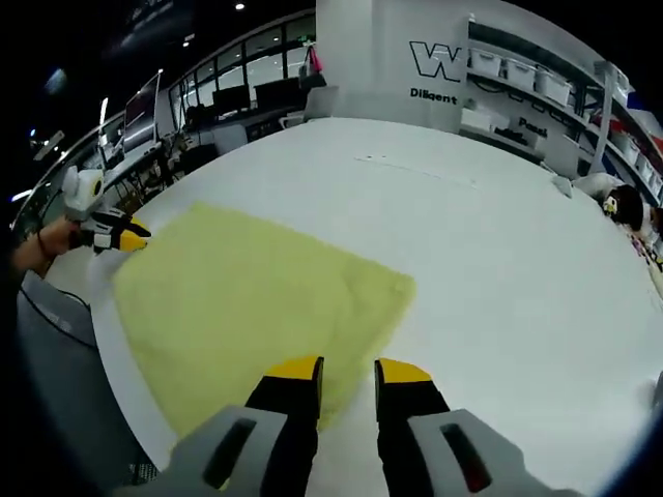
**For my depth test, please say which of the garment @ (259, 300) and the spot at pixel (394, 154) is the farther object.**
the spot at pixel (394, 154)

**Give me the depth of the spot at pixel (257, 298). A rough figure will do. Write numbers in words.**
eighteen centimetres

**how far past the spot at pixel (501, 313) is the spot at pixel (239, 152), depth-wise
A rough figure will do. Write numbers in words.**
forty centimetres

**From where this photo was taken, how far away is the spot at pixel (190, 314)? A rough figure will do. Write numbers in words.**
sixteen centimetres

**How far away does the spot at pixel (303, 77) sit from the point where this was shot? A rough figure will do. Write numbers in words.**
one hundred eighty-three centimetres

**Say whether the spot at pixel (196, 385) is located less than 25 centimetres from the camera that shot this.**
yes

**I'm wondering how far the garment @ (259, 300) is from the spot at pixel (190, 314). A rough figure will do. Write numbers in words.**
seven centimetres

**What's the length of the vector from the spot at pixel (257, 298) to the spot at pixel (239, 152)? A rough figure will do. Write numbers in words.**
fifty-eight centimetres

